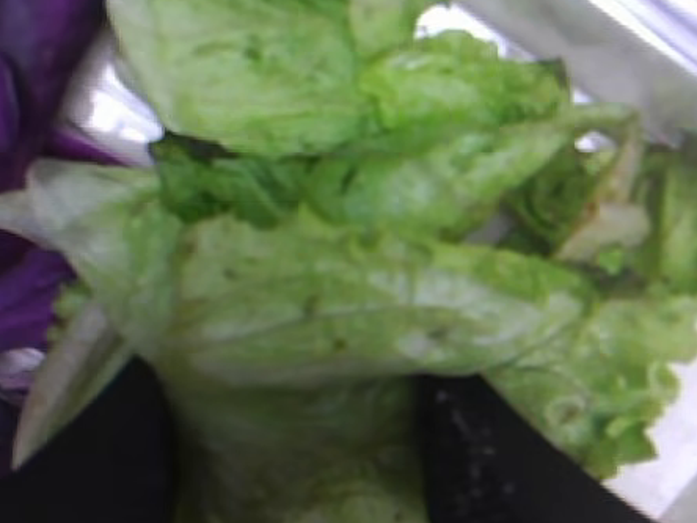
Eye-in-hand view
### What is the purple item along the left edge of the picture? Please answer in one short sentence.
It appears to be purple cabbage.

### What distance is pixel column 335, row 438 from the camera at?
about 9.7cm

### Give me the range from the camera to pixel column 602, row 460.
about 10.6cm

### Where along the depth axis is the lettuce at column 314, row 292, counting from the camera?
about 9.0cm

### How much deeper does pixel column 14, row 377 sit in the image than pixel column 451, row 427?
about 3.5cm

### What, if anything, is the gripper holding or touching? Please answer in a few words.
Green leafy lettuce

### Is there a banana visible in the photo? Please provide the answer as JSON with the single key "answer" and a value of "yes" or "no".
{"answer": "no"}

